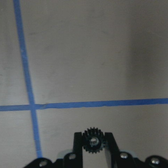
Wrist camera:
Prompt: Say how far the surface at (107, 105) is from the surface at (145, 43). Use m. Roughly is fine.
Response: 0.12 meters

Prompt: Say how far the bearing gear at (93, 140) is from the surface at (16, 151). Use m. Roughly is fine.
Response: 0.22 meters

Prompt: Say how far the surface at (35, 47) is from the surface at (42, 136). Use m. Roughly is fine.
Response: 0.16 meters

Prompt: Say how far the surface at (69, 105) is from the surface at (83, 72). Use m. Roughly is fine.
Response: 0.06 meters

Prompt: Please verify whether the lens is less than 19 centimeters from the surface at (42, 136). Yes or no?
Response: no

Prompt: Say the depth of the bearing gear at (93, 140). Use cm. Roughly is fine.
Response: 14 centimeters

